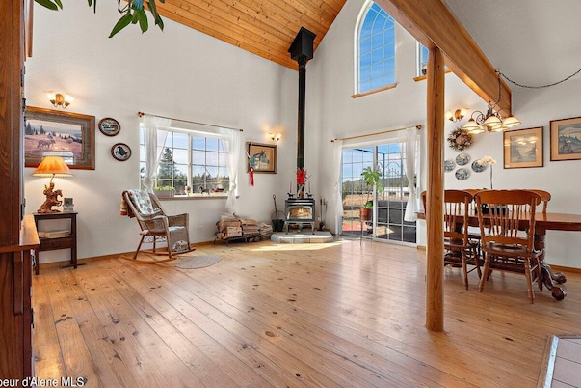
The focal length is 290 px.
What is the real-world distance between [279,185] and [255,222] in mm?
1232

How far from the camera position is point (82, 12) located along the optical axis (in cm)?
407

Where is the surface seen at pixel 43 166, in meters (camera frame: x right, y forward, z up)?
(-2.91, 3.44, 0.32)

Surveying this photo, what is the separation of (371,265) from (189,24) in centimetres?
500

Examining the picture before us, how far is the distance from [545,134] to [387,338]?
3.69 meters

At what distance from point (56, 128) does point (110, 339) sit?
127 inches

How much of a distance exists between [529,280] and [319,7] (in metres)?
5.93

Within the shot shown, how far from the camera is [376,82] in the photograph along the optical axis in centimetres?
568

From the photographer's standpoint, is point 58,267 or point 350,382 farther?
point 58,267

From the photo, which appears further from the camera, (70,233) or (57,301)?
(70,233)

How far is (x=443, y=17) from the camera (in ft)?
7.04

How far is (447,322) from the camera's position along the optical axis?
2.21 metres

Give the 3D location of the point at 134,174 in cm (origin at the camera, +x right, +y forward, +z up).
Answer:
(-244, 453, 31)

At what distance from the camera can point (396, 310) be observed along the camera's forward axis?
2433mm

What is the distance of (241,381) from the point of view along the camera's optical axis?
154 centimetres

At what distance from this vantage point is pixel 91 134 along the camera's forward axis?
410 cm

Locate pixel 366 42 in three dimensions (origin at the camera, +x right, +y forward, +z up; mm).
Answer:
(1562, 5893, 3093)

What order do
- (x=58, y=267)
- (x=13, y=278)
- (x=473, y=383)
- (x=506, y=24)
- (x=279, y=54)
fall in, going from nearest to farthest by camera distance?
(x=13, y=278) → (x=473, y=383) → (x=506, y=24) → (x=58, y=267) → (x=279, y=54)

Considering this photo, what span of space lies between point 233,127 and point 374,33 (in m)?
3.41

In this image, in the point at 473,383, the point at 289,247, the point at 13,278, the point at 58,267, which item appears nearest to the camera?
the point at 13,278

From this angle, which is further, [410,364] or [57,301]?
[57,301]

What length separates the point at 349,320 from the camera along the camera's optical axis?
2.24m

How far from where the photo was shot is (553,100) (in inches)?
146
